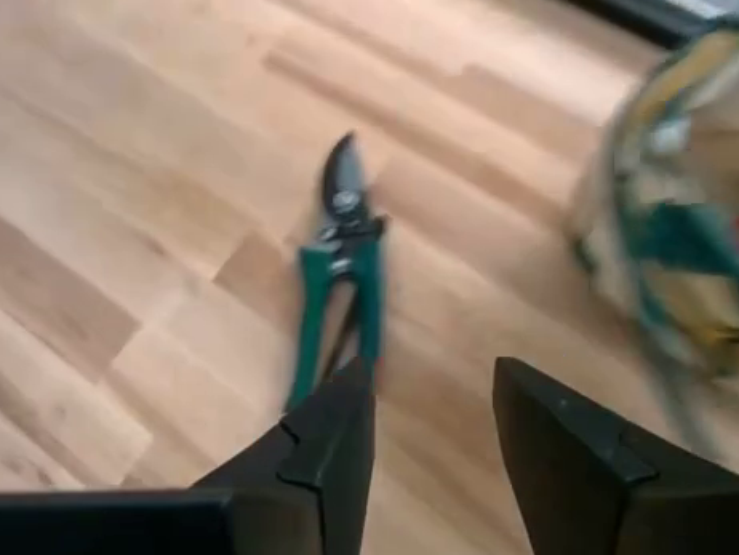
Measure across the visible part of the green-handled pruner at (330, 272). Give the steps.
Actual span ≈ 4.6 cm
Opposite edges: (301, 270), (380, 277)
Span in the image = √((380 - 301)² + (277 - 270)²) = 79 px
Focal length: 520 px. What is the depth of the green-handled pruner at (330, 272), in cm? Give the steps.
Depth = focal length · actual span / span in the image = 520 · 4.6 / 79 = 30.3 cm
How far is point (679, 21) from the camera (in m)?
0.311
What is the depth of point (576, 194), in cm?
30.3
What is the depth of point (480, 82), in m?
0.326
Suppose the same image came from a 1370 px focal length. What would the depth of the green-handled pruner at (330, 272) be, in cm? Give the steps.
Depth = focal length · actual span / span in the image = 1370 · 4.6 / 79 = 79.8 cm
